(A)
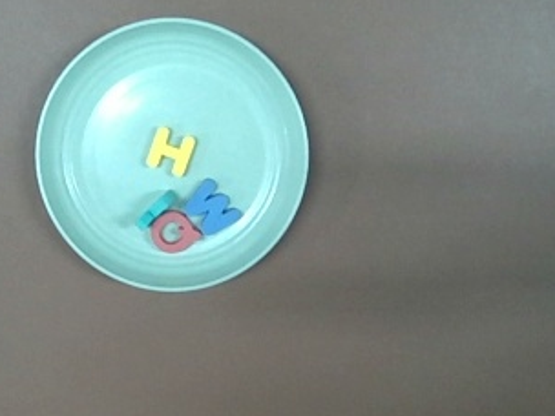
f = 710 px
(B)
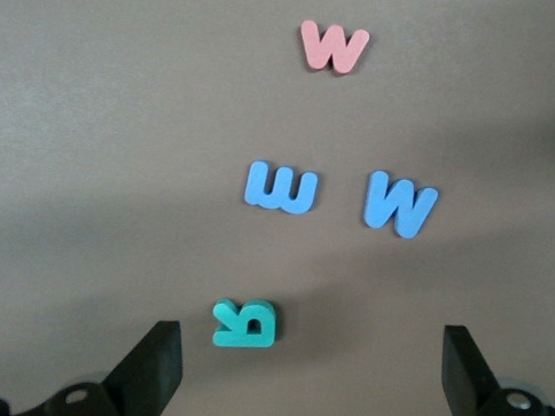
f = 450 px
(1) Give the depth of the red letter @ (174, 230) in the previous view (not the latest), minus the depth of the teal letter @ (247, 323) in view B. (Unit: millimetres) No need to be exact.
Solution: 300 millimeters
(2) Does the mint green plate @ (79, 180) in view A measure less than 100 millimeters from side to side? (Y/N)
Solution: N
